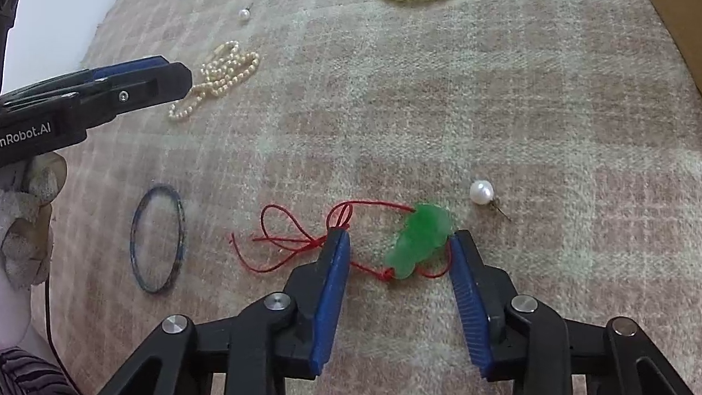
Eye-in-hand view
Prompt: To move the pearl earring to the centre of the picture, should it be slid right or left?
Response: Left

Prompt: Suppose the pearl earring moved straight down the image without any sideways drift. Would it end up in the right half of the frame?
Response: Yes

